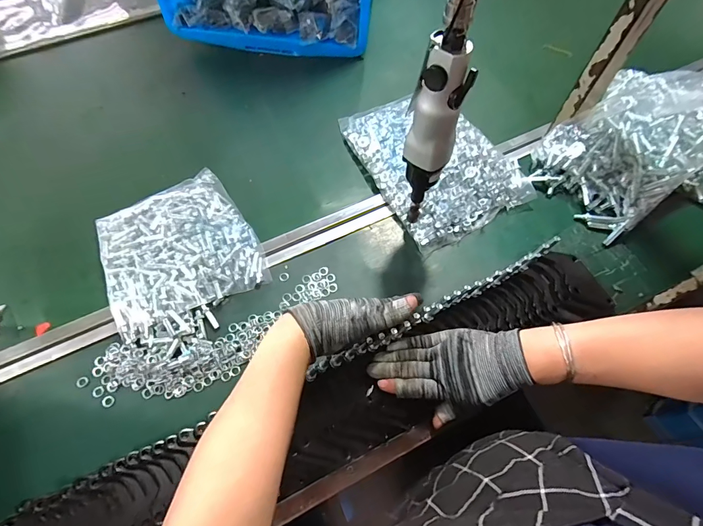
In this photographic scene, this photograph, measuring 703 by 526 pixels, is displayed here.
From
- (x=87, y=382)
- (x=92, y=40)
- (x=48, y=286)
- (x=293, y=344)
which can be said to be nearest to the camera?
(x=293, y=344)

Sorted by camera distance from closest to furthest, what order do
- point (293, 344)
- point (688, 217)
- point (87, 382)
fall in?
1. point (293, 344)
2. point (87, 382)
3. point (688, 217)

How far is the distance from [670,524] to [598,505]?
32 millimetres

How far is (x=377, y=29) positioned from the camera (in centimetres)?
77.8

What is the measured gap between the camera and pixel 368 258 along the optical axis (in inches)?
21.13

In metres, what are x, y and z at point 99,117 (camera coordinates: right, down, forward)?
(-0.444, -0.257, 0.671)

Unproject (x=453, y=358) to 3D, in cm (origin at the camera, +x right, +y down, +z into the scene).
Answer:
(11.4, 10.6, 42.4)

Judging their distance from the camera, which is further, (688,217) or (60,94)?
(60,94)

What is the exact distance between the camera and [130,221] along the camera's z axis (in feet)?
1.77

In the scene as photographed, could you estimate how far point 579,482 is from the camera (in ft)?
0.78

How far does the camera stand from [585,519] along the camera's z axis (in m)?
0.21

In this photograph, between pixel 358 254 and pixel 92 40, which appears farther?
pixel 92 40

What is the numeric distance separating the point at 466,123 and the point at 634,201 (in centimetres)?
26.7

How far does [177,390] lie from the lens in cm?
46.0

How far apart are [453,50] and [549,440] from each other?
0.33 meters

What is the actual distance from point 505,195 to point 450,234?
0.350 feet

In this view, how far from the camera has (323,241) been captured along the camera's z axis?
552mm

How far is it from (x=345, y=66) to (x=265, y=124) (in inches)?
8.19

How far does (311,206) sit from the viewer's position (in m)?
0.58

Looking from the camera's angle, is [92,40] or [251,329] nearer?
[251,329]

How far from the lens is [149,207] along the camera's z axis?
0.55m

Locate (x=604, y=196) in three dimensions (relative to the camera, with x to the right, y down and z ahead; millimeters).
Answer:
(373, -98, 562)

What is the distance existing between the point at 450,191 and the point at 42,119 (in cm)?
70.2
